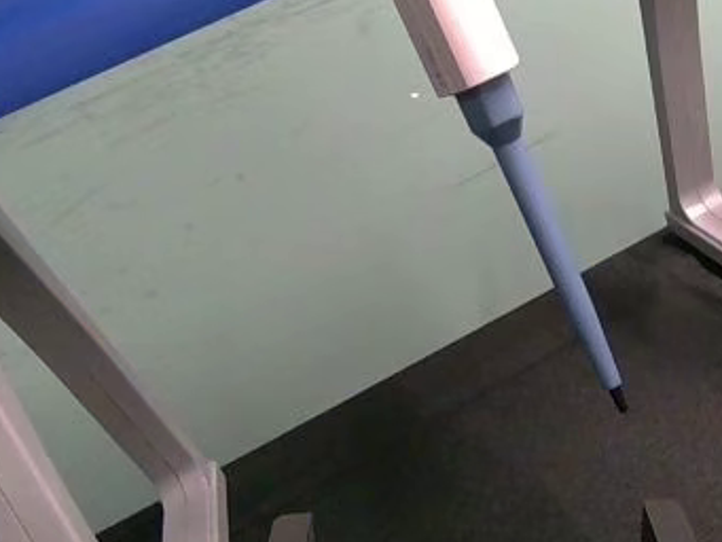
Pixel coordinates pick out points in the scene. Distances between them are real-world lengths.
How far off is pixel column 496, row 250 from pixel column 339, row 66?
0.221 m
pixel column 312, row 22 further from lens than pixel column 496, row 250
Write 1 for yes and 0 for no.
0
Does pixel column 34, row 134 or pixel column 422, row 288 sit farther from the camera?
pixel column 422, row 288
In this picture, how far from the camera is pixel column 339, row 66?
0.661 m
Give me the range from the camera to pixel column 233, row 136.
0.661 m
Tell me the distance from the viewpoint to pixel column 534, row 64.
0.701 m
